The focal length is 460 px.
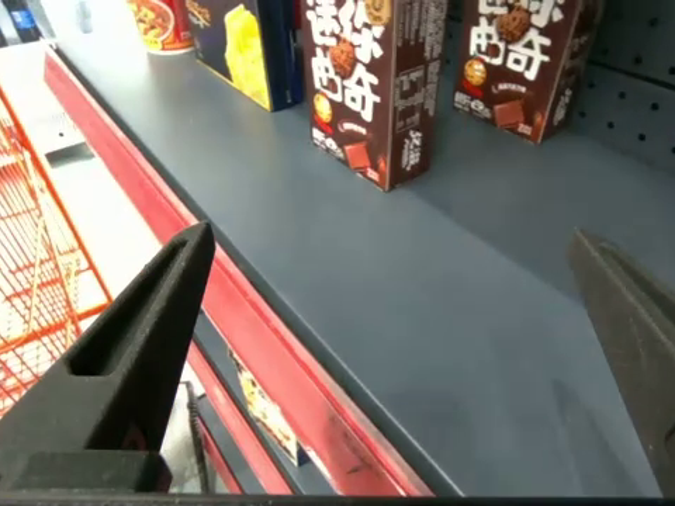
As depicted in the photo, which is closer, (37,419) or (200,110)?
(37,419)

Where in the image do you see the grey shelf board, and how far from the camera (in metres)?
(477, 323), 0.261 metres

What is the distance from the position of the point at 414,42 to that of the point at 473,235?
0.429ft

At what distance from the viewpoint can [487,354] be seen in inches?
9.72

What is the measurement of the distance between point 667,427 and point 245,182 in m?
0.33

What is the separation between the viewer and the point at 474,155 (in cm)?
37.9

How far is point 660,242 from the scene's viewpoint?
0.30 m

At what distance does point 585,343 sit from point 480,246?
8.8 cm

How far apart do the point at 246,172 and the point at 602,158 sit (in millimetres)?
288

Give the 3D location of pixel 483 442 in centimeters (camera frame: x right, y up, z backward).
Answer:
(6.9, -8.9, -21.5)

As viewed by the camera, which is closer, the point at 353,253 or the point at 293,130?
the point at 353,253

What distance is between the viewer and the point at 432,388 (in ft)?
0.77

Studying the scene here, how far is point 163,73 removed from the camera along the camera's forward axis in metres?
0.52

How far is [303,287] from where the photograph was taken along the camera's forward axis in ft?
0.95

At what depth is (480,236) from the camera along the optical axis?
0.31 m

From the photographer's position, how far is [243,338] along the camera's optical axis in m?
0.29

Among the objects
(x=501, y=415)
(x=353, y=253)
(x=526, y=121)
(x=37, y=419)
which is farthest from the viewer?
(x=526, y=121)

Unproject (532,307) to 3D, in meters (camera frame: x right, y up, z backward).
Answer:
(0.115, -0.032, -0.266)
